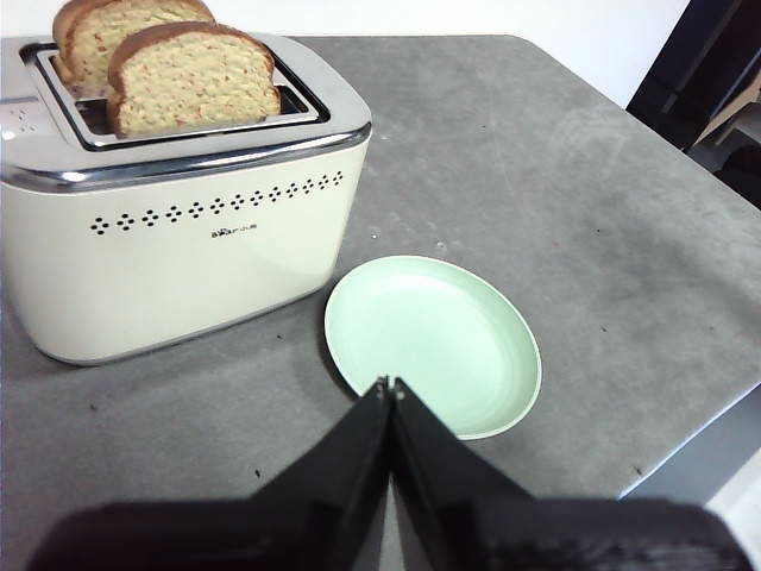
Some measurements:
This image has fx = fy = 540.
1. Is the gripper going to be short of the toaster at pixel column 180, row 238 even after moving 10 in in the direction it points?
Nope.
2. How far forward along the tool axis does the plate at pixel column 434, row 339 sit relative to the gripper's fingertips? In inches, please. Leave out the unit.
13.5
3. Give the lateral move that would center the gripper on the plate at pixel column 434, row 339. In inches, please. Leave out the unit. Count right as positive.
+1.7
4. Which direction and how far sideways to align the fingertips with the toaster at pixel column 180, row 238? In inches, please. Leave out the unit. Positive means right.
-5.2
